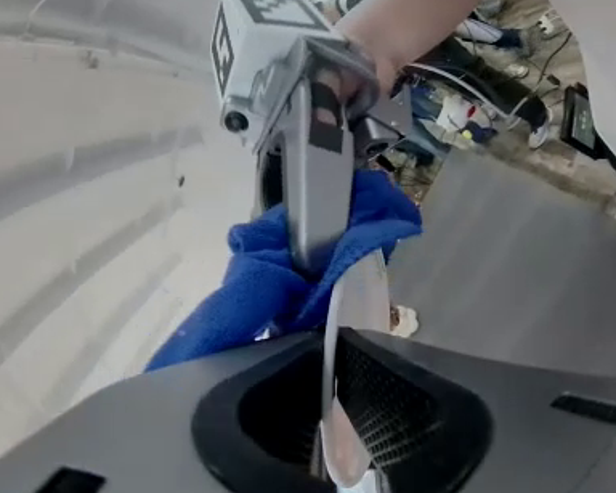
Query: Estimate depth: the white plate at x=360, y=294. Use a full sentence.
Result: Measured from the camera, the white plate at x=360, y=294 is 14.6 cm away.
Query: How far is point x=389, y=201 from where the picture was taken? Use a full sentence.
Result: The distance from the camera to point x=389, y=201 is 15.6 cm.
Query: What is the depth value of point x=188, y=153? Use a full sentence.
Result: Point x=188, y=153 is at a depth of 419.7 cm.
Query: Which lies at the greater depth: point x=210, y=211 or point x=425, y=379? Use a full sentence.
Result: Comparing point x=425, y=379 and point x=210, y=211, the more distant object is point x=210, y=211.
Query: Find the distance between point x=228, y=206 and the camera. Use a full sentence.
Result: Point x=228, y=206 sits 506.9 cm from the camera.
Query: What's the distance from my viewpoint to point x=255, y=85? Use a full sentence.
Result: In this image, the depth of point x=255, y=85 is roughly 14.2 cm.
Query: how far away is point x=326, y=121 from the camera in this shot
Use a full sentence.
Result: Relative to the camera, point x=326, y=121 sits at a depth of 12.7 cm.
